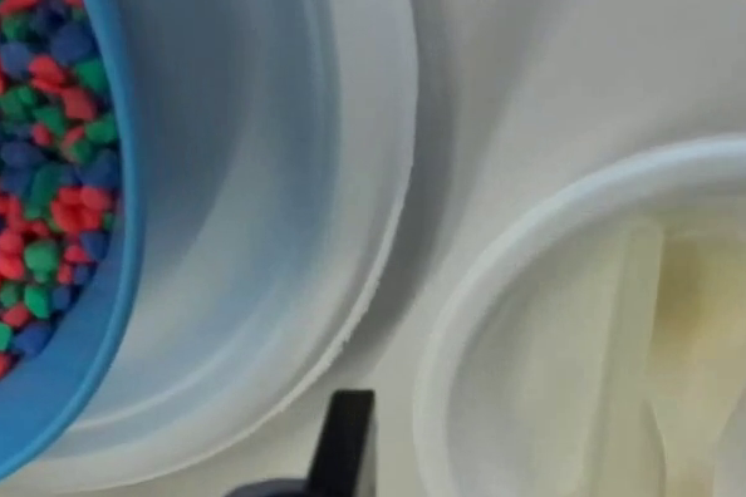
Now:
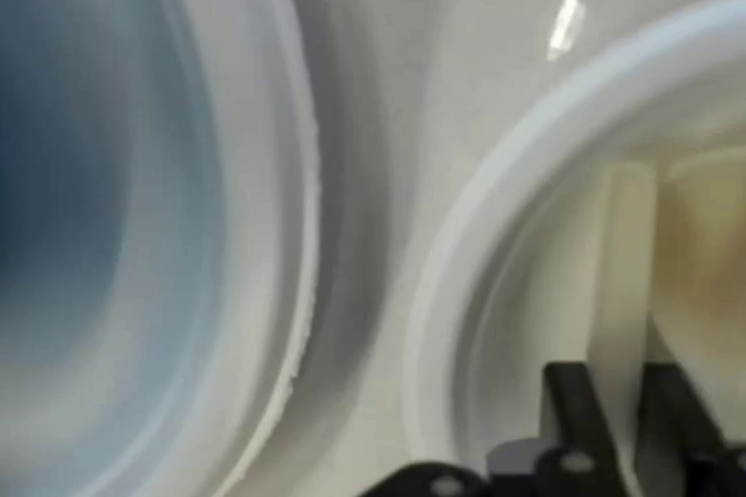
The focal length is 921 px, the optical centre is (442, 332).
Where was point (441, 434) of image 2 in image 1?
[447, 401]
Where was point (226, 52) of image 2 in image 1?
[359, 98]
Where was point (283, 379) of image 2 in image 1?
[337, 344]
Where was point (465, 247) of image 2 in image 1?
[502, 268]
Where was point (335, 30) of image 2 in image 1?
[431, 86]
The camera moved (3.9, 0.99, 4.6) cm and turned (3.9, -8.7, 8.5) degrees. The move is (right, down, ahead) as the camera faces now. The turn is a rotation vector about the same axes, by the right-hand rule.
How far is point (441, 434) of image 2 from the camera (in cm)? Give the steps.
Match in image 1: (447, 401)
Lens distortion: small
With the camera's turn undone = (447, 401) rotated by (-3.9, 8.7, -8.5) degrees = (603, 454)
Parallax in x = 603 - 441 = 162 px
Pixels from centre = 603 - 442 = 161 px
Depth = (focal length · move right - pixels from centre · move ahead) / parallax = (921 · 3.9 - 161 · 4.6) / 162 = (3591.9 - 740.6) / 162 = 2851.3 / 162 = 17.6 cm
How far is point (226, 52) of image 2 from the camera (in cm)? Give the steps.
Match in image 1: (359, 98)
Lens distortion: small
With the camera's turn undone = (359, 98) rotated by (-3.9, 8.7, -8.5) degrees = (470, 169)
Parallax in x = 470 - 226 = 244 px
Pixels from centre = 470 - 442 = 28 px
Depth = (focal length · move right - pixels from centre · move ahead) / parallax = (921 · 3.9 - 28 · 4.6) / 244 = (3591.9 - 128.8) / 244 = 3463.1 / 244 = 14.2 cm
